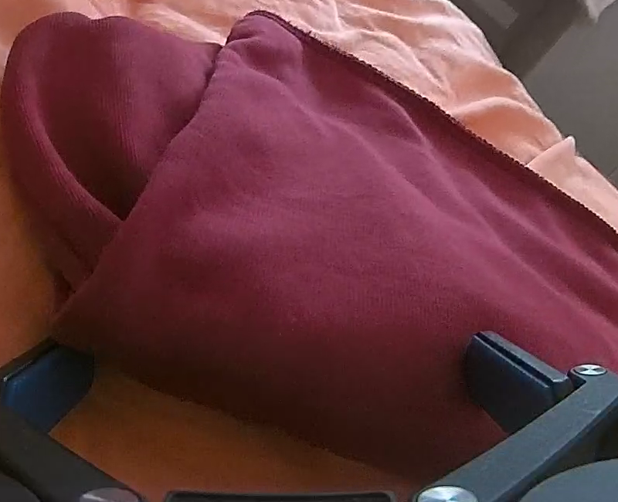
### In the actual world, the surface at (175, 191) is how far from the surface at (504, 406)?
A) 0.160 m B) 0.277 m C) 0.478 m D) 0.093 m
D)

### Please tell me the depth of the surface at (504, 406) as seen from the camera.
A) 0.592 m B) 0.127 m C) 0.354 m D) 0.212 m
B)

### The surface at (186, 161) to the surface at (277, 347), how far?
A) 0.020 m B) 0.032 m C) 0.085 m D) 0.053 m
D)

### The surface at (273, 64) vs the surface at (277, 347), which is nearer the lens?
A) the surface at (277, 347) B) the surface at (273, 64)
A)

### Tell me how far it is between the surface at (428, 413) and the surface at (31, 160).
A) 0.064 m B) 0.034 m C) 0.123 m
C)

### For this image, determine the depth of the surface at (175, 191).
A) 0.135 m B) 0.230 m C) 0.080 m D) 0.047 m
A)

